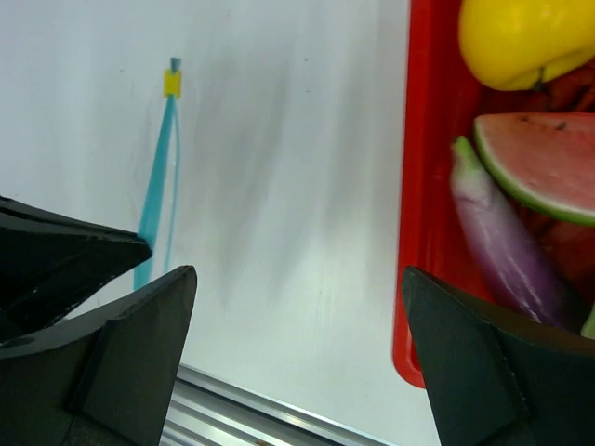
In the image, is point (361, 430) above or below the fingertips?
below
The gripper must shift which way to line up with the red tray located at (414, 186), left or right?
right
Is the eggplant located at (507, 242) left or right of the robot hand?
right
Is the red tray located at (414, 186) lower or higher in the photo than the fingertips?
higher
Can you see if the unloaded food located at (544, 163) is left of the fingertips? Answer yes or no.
no
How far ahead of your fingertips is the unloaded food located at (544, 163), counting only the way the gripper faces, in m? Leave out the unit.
0.077
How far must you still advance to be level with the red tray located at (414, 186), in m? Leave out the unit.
0.086
